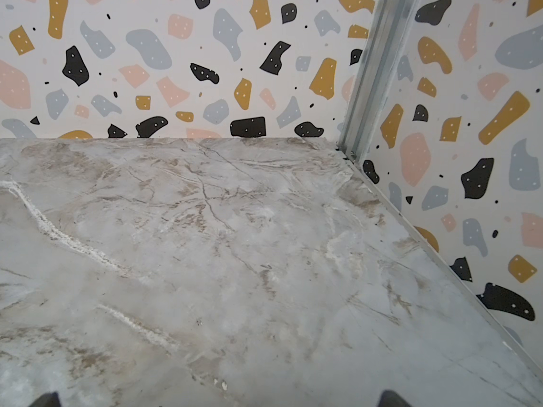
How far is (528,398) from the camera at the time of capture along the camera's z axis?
0.23m

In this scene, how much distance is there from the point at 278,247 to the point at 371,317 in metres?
0.09

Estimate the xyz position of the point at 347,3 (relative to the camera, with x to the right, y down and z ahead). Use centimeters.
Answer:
(9.3, -24.2, 45.8)

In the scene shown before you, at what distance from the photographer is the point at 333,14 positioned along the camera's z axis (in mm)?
459

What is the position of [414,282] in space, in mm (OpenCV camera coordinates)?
(120, 65, 298)

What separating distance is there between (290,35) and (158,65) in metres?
0.18

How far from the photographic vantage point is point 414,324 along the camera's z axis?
25.9cm

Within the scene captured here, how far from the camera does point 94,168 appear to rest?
357 millimetres

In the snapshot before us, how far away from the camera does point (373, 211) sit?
37.9 centimetres

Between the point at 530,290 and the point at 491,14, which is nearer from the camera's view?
the point at 530,290

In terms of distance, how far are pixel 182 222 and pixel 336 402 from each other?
7.63 inches

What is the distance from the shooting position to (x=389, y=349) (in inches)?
9.32

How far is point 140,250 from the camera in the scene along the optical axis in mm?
267

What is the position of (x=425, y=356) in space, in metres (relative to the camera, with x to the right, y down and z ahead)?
(0.104, 0.101, 0.238)

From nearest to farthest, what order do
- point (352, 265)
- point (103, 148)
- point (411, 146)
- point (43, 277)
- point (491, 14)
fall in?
point (43, 277) → point (352, 265) → point (491, 14) → point (103, 148) → point (411, 146)

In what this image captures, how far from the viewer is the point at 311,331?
23.5 centimetres

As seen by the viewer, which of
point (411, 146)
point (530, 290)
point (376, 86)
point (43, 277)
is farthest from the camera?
point (376, 86)

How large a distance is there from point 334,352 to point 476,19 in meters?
0.35

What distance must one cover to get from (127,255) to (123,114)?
0.26 metres

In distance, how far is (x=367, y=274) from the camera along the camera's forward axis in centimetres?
29.6

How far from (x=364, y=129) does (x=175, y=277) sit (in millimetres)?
390
